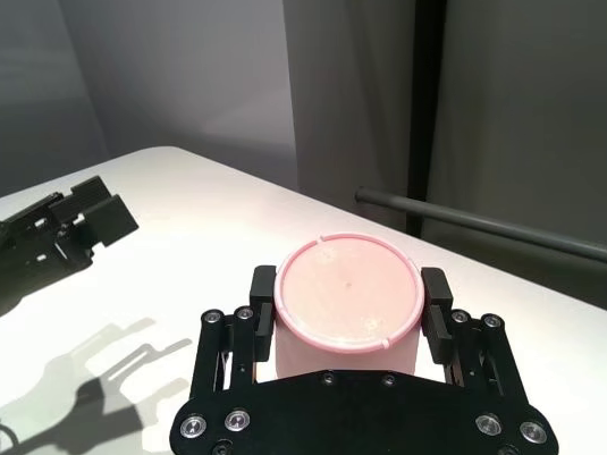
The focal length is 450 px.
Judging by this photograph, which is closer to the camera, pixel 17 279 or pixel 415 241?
pixel 17 279

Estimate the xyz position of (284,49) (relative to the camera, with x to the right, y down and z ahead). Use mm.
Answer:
(-23, -211, 530)

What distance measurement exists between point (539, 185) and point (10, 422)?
79.7 cm

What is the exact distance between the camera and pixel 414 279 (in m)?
0.159

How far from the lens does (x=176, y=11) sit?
1.997 ft

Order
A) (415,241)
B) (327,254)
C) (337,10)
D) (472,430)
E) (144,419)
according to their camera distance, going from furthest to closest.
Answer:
(337,10)
(415,241)
(144,419)
(327,254)
(472,430)

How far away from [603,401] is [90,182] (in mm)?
343

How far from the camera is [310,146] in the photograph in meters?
0.622

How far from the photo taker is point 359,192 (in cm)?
76.7

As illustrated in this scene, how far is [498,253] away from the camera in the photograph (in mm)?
861

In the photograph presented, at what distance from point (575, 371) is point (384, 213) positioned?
60.4cm

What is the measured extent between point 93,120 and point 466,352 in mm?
912

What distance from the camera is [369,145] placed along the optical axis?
2.517ft

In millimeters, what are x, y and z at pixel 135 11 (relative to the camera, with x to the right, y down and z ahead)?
(-246, -316, 659)

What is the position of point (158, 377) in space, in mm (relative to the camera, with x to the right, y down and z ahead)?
(-102, 105, 316)

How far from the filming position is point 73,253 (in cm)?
19.5

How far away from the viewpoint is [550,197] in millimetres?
769

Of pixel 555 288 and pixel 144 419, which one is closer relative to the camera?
pixel 144 419

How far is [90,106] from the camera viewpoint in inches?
34.24

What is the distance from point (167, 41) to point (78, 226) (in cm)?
53.0

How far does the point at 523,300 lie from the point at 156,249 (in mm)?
343

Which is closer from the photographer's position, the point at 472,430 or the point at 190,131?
the point at 472,430

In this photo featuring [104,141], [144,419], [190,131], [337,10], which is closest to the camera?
[144,419]
